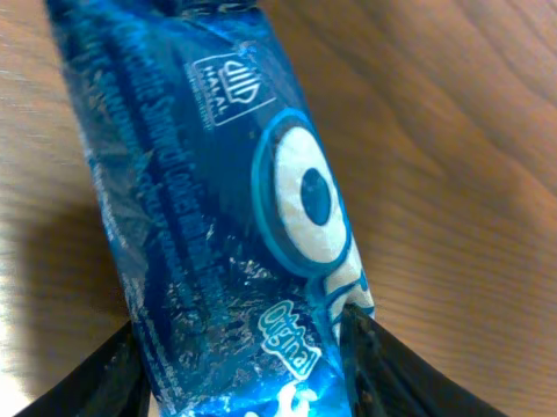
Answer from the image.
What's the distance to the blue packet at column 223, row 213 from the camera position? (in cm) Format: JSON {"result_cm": 7.4}
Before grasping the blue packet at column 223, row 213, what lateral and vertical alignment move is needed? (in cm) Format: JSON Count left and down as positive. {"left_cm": 0.2, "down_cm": -3.9}
